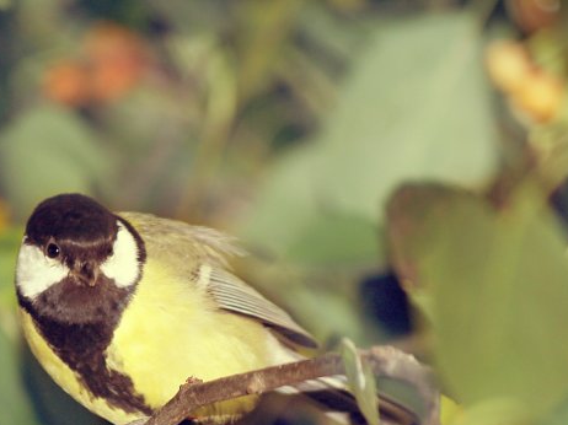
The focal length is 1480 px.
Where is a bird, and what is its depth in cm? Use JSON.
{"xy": [144, 311], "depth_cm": 34.1}
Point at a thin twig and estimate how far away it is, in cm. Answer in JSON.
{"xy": [285, 378], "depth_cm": 27.5}
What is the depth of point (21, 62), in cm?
41.4
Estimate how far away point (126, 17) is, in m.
0.42
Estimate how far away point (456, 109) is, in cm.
31.9
